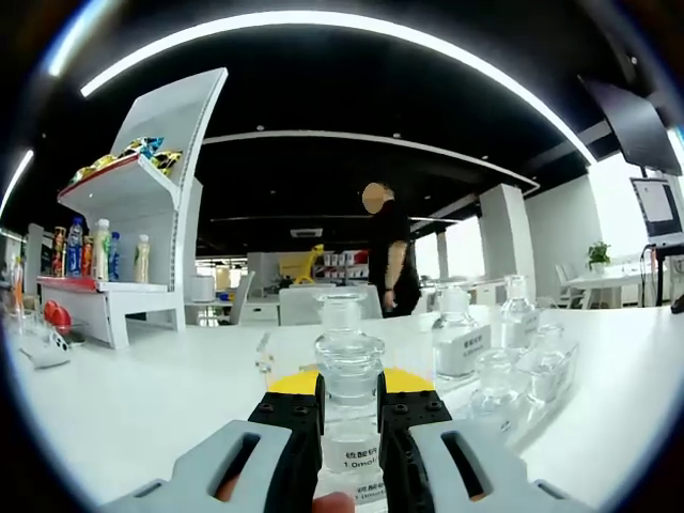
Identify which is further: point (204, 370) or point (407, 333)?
point (407, 333)

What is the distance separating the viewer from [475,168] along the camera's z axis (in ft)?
10.649

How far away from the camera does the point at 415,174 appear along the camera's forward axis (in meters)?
3.583

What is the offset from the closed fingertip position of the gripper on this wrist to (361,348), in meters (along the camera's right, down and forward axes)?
(0.009, -0.007, -0.019)

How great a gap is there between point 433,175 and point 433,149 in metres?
0.927

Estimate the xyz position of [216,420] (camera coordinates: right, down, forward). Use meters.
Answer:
(-0.156, 0.189, 0.181)

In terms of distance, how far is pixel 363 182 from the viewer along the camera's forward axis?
3.823 meters

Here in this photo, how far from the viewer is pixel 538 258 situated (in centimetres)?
377.1

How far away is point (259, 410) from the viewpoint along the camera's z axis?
6.3 centimetres

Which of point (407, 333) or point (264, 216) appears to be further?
point (264, 216)

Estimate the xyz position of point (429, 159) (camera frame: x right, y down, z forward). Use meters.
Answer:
(1.254, -1.568, 3.142)

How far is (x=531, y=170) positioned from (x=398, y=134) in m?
2.987

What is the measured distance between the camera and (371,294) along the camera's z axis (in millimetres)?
1025

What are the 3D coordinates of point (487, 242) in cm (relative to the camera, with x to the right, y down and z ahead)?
(279.5, -35.9, 393.3)

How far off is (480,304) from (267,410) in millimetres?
3102

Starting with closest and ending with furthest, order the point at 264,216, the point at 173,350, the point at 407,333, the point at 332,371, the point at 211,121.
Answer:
the point at 332,371
the point at 173,350
the point at 407,333
the point at 211,121
the point at 264,216

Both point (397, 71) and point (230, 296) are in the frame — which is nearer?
point (397, 71)

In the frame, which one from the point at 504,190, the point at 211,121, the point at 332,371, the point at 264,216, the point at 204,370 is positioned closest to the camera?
the point at 332,371

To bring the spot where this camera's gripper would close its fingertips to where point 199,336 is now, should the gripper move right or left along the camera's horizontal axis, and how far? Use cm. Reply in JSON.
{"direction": "left", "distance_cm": 48.1}

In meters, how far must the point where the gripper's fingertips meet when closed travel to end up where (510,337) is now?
0.199

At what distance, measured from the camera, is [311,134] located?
2436mm

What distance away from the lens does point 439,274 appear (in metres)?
5.282

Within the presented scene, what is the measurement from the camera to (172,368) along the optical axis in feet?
0.985

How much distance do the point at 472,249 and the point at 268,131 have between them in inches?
184.91

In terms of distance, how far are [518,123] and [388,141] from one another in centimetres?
197.9

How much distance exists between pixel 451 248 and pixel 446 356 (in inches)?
226.34

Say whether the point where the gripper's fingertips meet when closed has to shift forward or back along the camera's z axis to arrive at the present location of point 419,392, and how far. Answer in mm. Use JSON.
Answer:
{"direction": "back", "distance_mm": 49}
